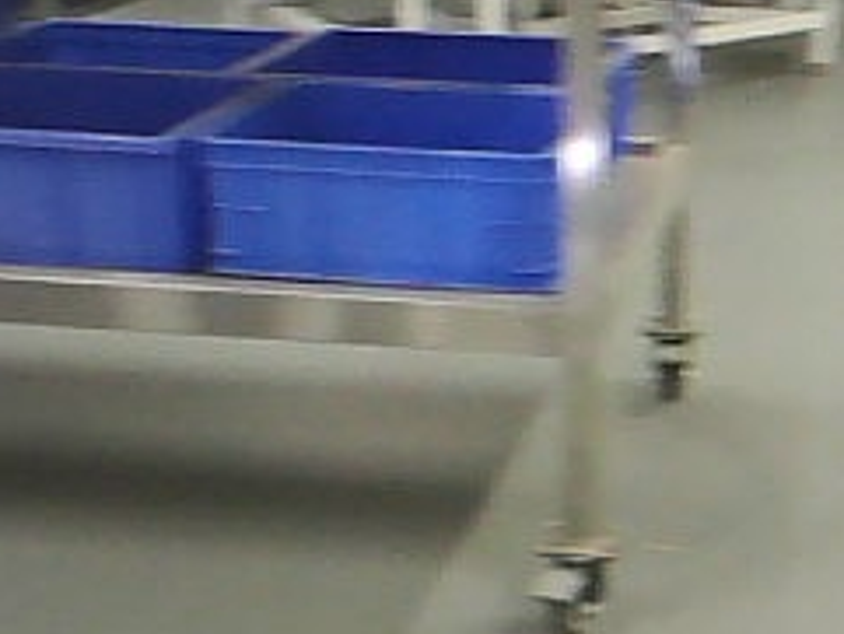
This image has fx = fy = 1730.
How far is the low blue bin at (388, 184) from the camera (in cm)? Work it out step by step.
True size ≈ 41.1 cm
Opposite edges: (207, 176), (556, 193)
Size in pixels = √((556 - 207)² + (193 - 176)²) = 349 px
Depth = focal length · true size / size in pixels = 1730 · 41.1 / 349 = 203.7 cm
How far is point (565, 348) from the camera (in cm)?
191.7
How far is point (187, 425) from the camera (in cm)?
258.8
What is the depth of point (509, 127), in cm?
221.9
